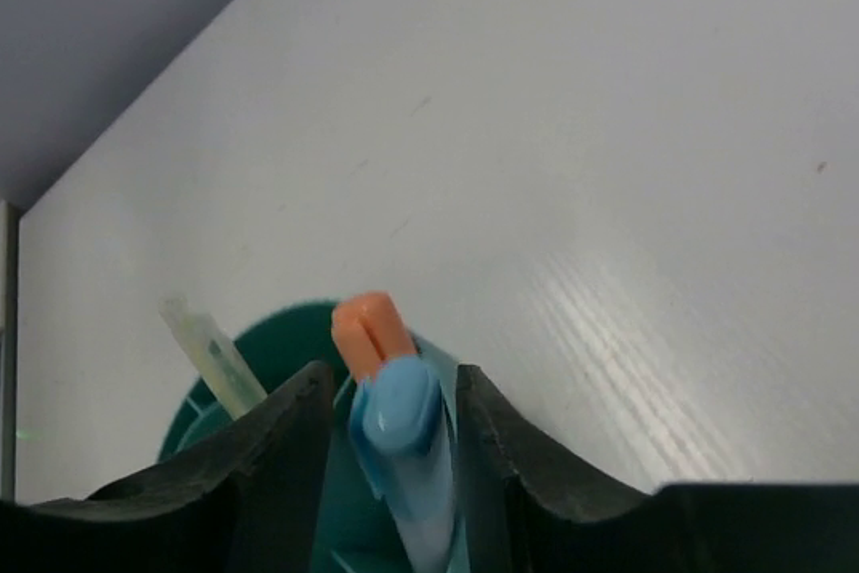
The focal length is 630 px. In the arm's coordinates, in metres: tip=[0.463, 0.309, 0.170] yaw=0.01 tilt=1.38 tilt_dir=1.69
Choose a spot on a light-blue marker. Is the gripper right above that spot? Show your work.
Light-blue marker: pixel (410, 432)
Going straight down, the gripper lands at: (577, 484)
Error right in the image ≈ -0.016 m
Error up in the image ≈ -0.002 m
Image right, in the arm's axes = (cos(yaw), sin(yaw)) = (cos(0.01), sin(0.01)) = (1.000, 0.010)
Image up, in the arm's axes = (-sin(yaw), cos(yaw)) = (-0.010, 1.000)
Move = error right · image right + error up · image up = -0.016 · (1.000, 0.010) + (-0.002) · (-0.010, 1.000) = (-0.016, -0.002) m
Goal = tip + move = (0.463, 0.309) + (-0.016, -0.002) = (0.447, 0.307) m
Length of the move = √((-0.016)² + (-0.002)²) = 0.016 m
Lined up (within 0.02 m)? 0.016 < 0.02, so yes
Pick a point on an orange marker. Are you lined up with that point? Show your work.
Orange marker: pixel (370, 327)
Going straight down, the gripper lands at: (577, 484)
Error right in the image ≈ -0.027 m
Error up in the image ≈ 0.032 m
Image right, in the arm's axes = (cos(yaw), sin(yaw)) = (cos(0.01), sin(0.01)) = (1.000, 0.010)
Image up, in the arm's axes = (-sin(yaw), cos(yaw)) = (-0.010, 1.000)
Move = error right · image right + error up · image up = -0.027 · (1.000, 0.010) + 0.032 · (-0.010, 1.000) = (-0.027, 0.032) m
Goal = tip + move = (0.463, 0.309) + (-0.027, 0.032) = (0.436, 0.341) m
Length of the move = √((-0.027)² + 0.032²) = 0.042 m
Lined up (within 0.02 m)? 0.042 ≥ 0.02, so no
